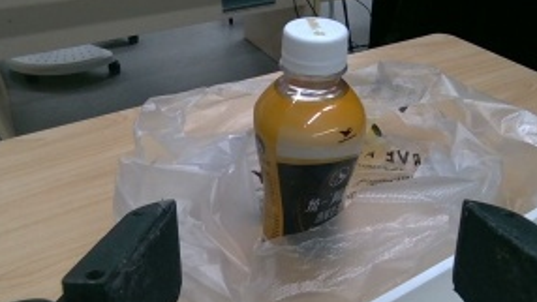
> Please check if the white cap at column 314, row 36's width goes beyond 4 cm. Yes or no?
No.
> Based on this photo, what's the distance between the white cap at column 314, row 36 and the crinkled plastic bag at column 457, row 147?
About 20.7 cm.
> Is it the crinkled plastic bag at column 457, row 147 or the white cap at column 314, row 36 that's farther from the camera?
The crinkled plastic bag.
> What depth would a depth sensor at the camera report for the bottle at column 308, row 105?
About 18.9 cm.
